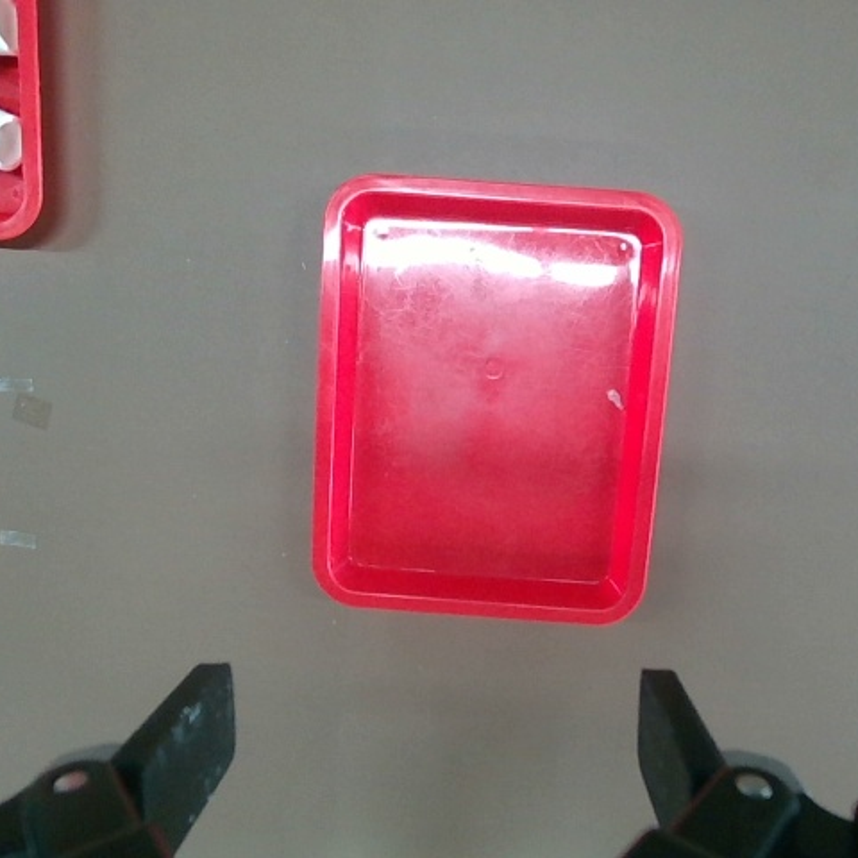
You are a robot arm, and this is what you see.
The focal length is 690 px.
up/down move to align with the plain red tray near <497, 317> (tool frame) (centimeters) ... up 10.5
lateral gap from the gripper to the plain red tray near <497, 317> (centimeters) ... right 2.2
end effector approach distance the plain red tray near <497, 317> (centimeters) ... 39.9
